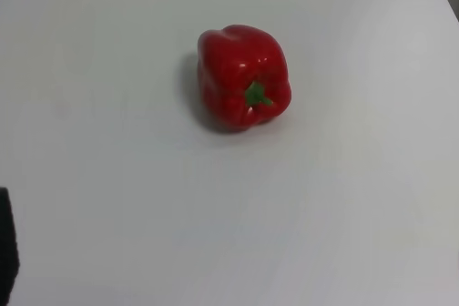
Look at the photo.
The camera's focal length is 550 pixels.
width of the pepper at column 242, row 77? 3 inches
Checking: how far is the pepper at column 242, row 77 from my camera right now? 17 inches
